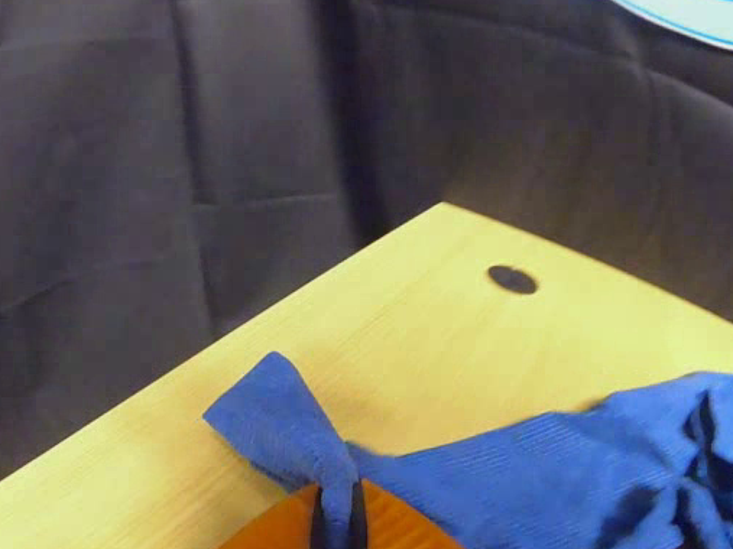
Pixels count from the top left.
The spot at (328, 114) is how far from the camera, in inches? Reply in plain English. 23.5 inches or so.
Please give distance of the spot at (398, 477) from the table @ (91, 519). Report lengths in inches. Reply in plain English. It's about 6.2 inches.
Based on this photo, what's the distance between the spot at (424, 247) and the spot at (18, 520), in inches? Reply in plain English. 16.8 inches or so.
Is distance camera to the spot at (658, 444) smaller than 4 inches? No
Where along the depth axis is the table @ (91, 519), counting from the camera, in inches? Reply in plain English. About 6.5 inches.
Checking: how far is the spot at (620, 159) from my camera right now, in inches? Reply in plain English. Depth: 16.9 inches.
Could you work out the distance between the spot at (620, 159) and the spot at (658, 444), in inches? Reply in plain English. 13.4 inches
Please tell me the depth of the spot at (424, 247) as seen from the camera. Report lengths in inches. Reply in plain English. About 18.4 inches.
